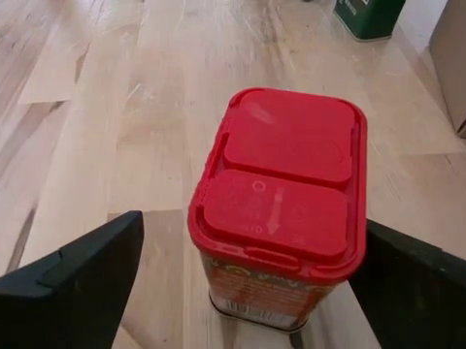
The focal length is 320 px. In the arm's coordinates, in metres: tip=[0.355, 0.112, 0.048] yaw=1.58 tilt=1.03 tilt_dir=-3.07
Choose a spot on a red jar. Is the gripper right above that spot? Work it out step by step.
Red jar: at (279, 209)
Going straight down, the gripper lands at: (243, 229)
Offset right in the picture ≈ 0.009 m
Offset up in the picture ≈ -0.010 m (measured parallel to the ground, though from here the point appears above the landing spot)
Picture right, in the arm's axes = (cos(yaw), sin(yaw)) = (cos(1.58), sin(1.58)) = (-0.009, 1.000)
Picture up, in the arm's axes = (-sin(yaw), cos(yaw)) = (-1.000, -0.009)
Move = offset right × picture right + offset up × picture up = 0.009 × (-0.009, 1.000) + (-0.010) × (-1.000, -0.009) = (0.010, 0.009) m
Goal = tip + move = (0.355, 0.112) + (0.010, 0.009) = (0.365, 0.121) m
Distance to move = √(0.010² + 0.009²) = 0.013 m
Lined up (within 0.02 m)? 0.013 < 0.02, so yes
